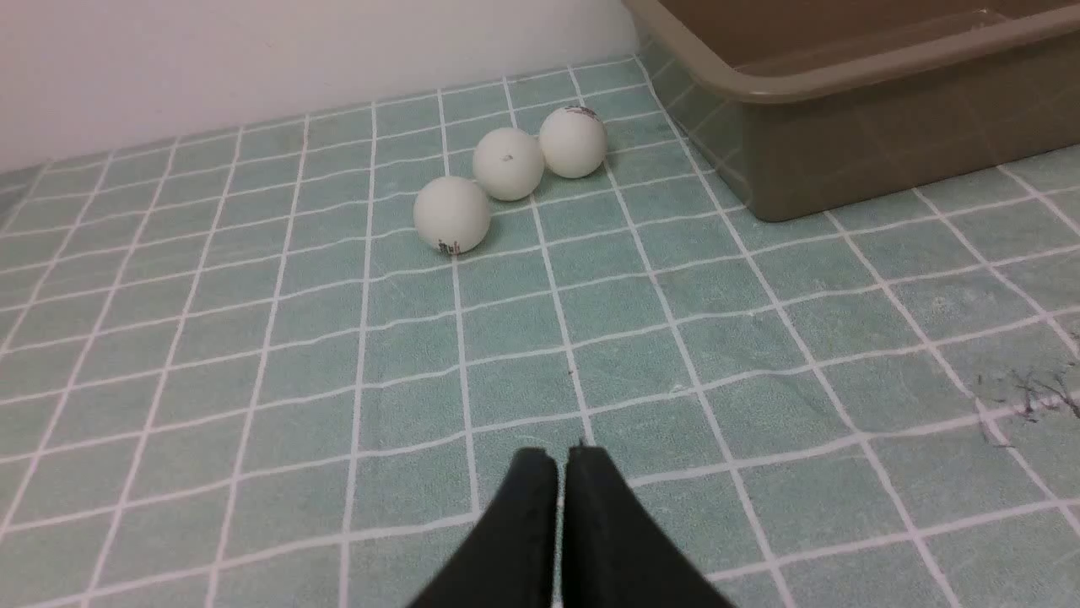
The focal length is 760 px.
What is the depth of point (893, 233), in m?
0.36
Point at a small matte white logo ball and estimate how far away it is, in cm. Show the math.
Location: (451, 214)
Opposite edges: (451, 176), (451, 254)
Apparent span = 254 - 176 = 78 px
True span ≈ 4.0 cm
Depth = focal length * true span / apparent span = 760 * 4.0 / 78 = 39.0 cm
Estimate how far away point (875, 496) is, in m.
0.26
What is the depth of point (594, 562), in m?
0.08
